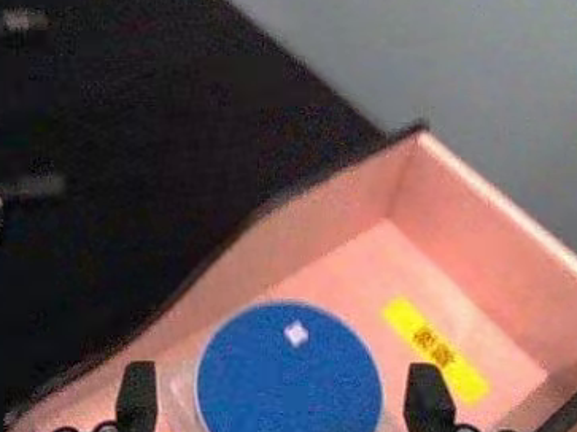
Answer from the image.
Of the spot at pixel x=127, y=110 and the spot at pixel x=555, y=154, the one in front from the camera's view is the spot at pixel x=555, y=154.
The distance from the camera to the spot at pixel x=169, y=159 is 0.414 metres.
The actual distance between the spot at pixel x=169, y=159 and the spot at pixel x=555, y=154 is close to 0.236 metres.
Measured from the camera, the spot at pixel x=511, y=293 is 0.249 metres away.
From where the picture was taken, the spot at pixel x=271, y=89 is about 0.472 metres away.
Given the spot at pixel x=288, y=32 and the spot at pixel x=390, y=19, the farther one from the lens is the spot at pixel x=288, y=32.
